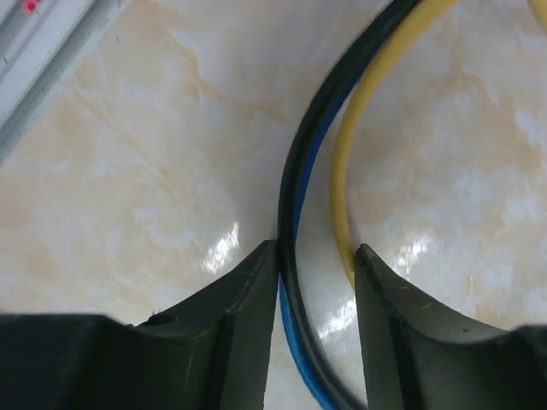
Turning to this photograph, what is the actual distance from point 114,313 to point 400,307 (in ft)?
0.433

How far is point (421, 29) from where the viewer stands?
124 mm

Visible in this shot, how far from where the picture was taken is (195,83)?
13.6 centimetres

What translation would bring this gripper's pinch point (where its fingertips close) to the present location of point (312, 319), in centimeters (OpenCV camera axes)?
(0.1, 3.1, 1.2)

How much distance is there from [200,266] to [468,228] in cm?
11.2

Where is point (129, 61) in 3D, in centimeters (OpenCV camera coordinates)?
(-5.0, -5.1, 13.6)

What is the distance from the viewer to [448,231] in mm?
145

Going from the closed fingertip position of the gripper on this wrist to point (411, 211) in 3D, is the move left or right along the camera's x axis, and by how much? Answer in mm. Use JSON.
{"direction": "right", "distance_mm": 39}

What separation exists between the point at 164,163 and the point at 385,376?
10.9cm

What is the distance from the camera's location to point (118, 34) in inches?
5.27

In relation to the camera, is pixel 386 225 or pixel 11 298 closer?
pixel 386 225

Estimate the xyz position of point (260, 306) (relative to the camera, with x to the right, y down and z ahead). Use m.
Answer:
(-0.003, 0.028, 0.103)

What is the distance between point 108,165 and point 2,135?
4.5 cm

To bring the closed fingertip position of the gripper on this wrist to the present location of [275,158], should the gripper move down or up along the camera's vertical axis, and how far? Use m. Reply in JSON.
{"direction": "up", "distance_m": 0.037}

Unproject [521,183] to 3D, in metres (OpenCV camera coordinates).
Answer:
(0.099, -0.009, 0.137)

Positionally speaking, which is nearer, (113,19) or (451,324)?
(451,324)

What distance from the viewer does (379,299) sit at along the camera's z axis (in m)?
0.086

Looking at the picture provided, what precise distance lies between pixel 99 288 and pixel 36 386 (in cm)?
14.3

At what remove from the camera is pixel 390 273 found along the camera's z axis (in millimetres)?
105

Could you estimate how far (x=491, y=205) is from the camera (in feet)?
0.461

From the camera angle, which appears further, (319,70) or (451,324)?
(319,70)

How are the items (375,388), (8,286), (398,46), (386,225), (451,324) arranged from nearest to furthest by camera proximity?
1. (451,324)
2. (375,388)
3. (398,46)
4. (386,225)
5. (8,286)

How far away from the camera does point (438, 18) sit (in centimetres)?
12.3

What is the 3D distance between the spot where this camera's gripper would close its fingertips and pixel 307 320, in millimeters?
34

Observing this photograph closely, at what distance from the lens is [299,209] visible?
146 millimetres

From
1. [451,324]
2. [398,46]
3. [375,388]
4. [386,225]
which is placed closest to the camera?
[451,324]

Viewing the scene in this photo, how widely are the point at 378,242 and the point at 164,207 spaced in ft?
0.285
